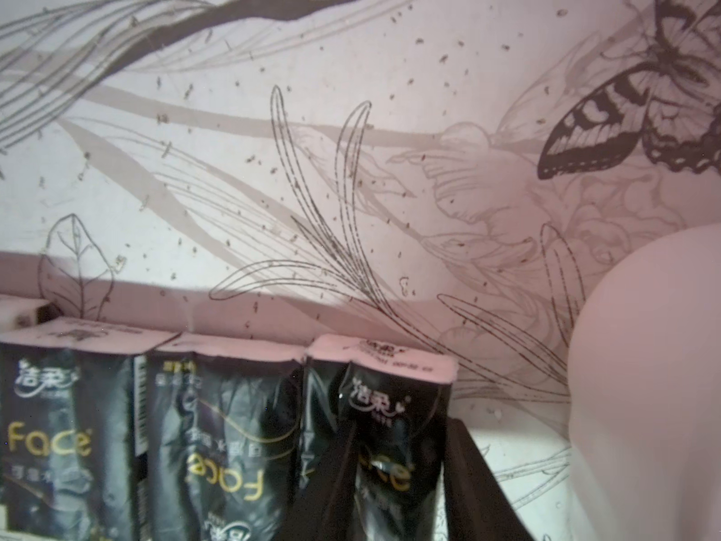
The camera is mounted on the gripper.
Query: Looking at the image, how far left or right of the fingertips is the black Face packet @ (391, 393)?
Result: Left 0.3 centimeters
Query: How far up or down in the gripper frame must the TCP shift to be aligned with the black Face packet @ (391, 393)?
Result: Up 2.0 centimeters
